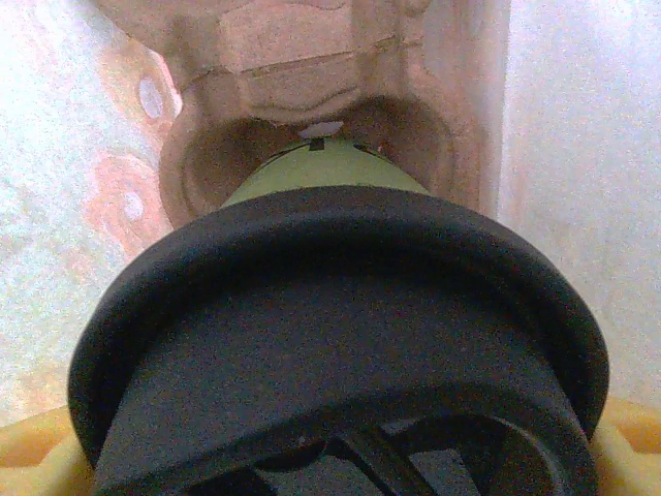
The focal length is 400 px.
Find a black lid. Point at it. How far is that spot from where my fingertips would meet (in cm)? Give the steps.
Where the fingertips would meet: pixel (338, 401), depth ≈ 9.3 cm
Black lid: pixel (331, 311), depth ≈ 5.2 cm
Forward = object depth - fingertip depth = 5.2 - 9.3 = -4.1 cm
Right of the fingertips ≈ -0.2 cm
Down from the fingertips ≈ -2.7 cm
Total distance = sqrt(forward^2 + right^2 + down^2) = sqrt((-4.1)^2 + (-0.2)^2 + (-2.7)^2) = 4.9 cm
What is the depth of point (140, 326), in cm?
6.3
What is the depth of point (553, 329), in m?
0.068
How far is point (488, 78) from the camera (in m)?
0.163
